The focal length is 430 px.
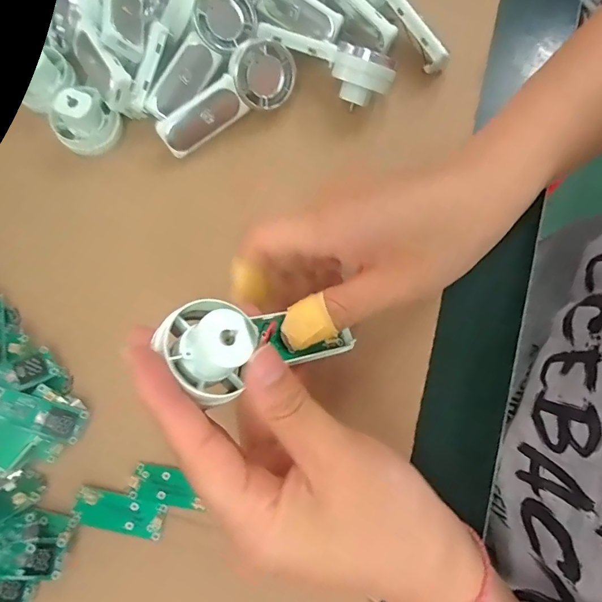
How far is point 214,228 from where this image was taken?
0.285 meters

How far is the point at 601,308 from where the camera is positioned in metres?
0.216

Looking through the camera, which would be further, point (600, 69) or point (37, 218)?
point (37, 218)

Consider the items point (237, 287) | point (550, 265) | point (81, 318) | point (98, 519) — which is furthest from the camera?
point (550, 265)

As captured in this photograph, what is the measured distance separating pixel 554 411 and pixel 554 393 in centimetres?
1.0

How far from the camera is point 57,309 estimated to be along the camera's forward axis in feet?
0.849

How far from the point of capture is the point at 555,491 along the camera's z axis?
0.211m

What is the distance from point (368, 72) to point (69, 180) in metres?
0.199

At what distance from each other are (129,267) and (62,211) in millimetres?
55

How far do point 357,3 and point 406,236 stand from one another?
19.7 cm

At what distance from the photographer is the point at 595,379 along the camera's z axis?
0.201 metres

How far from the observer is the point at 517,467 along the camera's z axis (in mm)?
238

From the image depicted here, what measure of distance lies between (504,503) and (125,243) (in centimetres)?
27.7

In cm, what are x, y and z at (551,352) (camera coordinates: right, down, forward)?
(14.4, 2.9, 24.7)

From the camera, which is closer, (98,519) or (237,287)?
(237,287)

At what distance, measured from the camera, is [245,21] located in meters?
0.277

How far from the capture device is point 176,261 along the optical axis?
0.924 feet

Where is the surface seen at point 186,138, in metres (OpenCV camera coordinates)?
(-0.071, -0.101, 0.267)

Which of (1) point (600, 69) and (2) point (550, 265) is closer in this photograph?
(1) point (600, 69)

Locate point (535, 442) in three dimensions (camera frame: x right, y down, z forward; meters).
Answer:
(0.125, 0.075, 0.229)

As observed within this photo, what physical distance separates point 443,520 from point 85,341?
0.701 feet

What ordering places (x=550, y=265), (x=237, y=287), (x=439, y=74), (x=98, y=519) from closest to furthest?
(x=237, y=287), (x=98, y=519), (x=439, y=74), (x=550, y=265)

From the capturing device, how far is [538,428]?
22.9 cm
